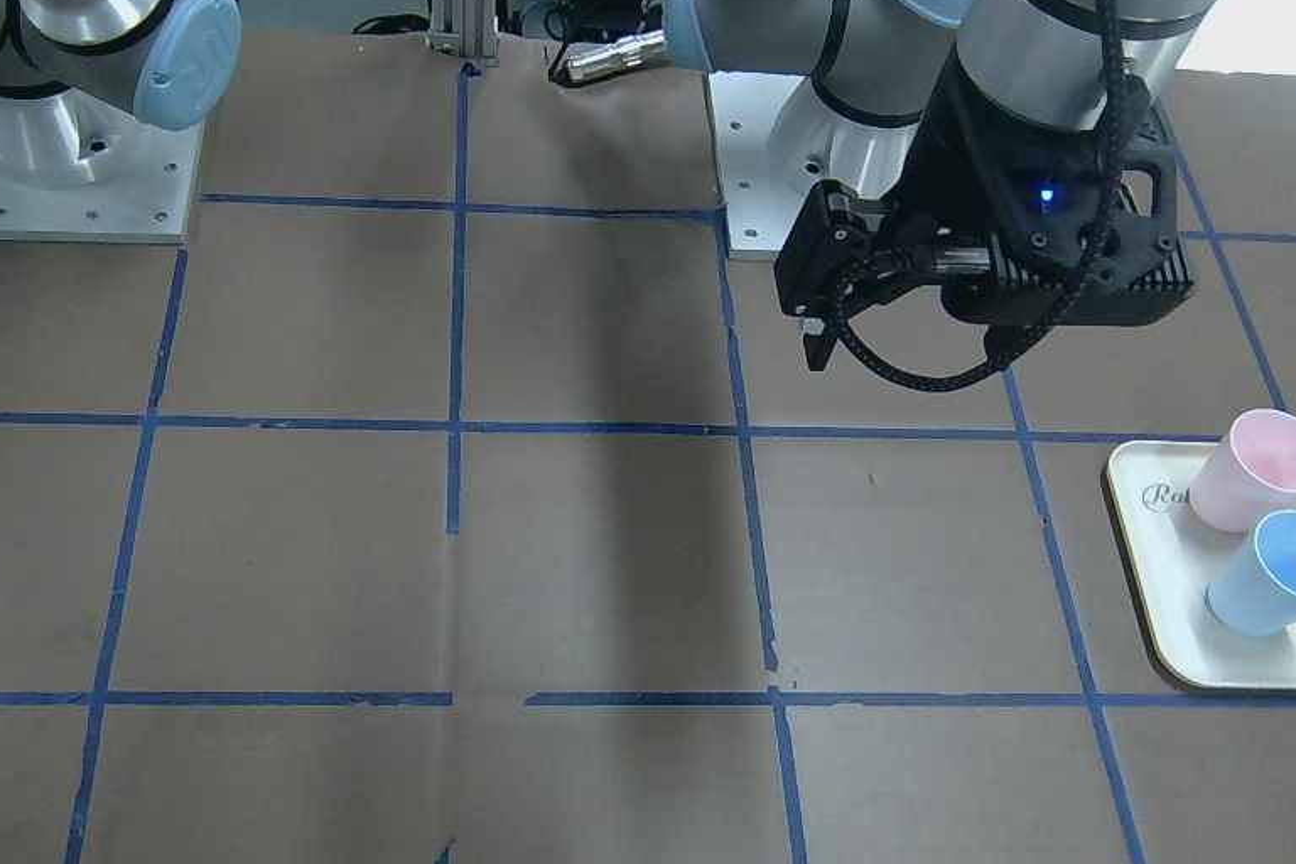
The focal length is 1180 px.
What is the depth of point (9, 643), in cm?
85.9
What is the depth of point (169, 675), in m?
0.852
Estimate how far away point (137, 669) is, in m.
0.856
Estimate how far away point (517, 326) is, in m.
1.029
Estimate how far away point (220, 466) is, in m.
0.942
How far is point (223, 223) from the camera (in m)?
1.069
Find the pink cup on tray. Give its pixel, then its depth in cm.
(1268, 456), 93.6 cm
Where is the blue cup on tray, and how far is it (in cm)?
(1295, 566), 89.5 cm
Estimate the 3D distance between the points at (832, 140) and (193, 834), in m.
0.789
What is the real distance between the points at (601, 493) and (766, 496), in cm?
13.4
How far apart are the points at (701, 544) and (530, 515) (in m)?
0.137
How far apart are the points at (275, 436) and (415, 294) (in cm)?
18.6
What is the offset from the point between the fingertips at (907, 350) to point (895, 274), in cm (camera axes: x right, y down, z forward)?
-2.8, -2.2, -7.4
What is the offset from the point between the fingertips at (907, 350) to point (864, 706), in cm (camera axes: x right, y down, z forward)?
5.7, 22.0, 28.5
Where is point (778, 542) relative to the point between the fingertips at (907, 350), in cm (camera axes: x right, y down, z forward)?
0.7, 10.1, 35.2
